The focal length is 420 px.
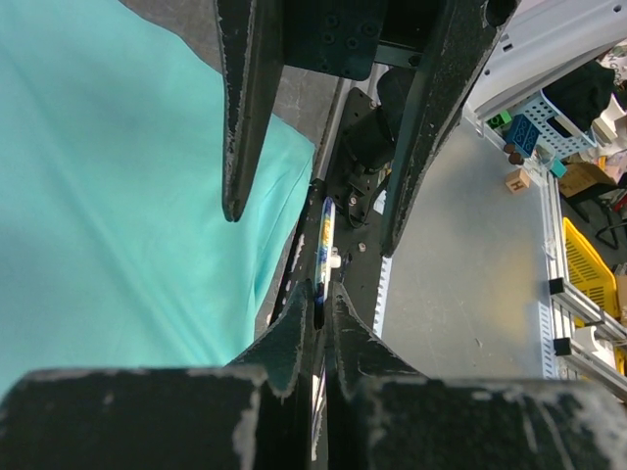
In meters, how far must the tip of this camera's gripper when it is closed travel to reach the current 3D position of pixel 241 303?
0.231

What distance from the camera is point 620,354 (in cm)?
81.0

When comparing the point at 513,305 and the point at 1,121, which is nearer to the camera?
the point at 1,121

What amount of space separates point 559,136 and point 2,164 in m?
0.943

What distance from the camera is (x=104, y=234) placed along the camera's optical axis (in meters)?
0.328

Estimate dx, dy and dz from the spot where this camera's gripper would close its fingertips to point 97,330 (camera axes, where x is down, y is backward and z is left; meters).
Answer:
(0.049, -0.154, 0.156)

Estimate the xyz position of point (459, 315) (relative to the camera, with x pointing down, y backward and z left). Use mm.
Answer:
(109, -561, -197)

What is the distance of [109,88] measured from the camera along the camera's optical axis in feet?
1.217

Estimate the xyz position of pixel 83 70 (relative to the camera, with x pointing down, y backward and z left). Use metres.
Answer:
(-0.139, -0.362, 0.195)

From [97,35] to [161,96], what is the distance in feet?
0.237

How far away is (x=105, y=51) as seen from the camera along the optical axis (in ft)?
1.249

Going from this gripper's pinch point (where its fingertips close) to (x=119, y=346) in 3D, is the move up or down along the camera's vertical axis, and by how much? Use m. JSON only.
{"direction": "down", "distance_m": 0.061}

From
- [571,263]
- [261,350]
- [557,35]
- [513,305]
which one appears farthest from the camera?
[571,263]

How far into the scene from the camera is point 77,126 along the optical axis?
34.4 cm

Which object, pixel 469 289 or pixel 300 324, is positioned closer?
pixel 300 324

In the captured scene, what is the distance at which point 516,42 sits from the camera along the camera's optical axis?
38.5 cm

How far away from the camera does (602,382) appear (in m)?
0.717

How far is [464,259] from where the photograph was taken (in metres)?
0.612

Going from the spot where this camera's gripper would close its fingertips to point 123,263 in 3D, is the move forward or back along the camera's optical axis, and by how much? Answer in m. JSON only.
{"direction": "forward", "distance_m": 0.180}

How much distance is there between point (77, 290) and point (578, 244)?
135.7cm

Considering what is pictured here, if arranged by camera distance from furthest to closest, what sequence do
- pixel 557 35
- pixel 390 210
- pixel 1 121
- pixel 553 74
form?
pixel 553 74 → pixel 557 35 → pixel 1 121 → pixel 390 210

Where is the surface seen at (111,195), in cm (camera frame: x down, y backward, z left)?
(-3.2, -34.1, 16.1)

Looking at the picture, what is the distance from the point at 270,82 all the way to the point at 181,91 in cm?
29.6

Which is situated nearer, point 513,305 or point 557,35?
point 557,35

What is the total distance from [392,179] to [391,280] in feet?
1.230

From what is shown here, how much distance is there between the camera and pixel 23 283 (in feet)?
0.943

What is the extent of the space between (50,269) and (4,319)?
0.041m
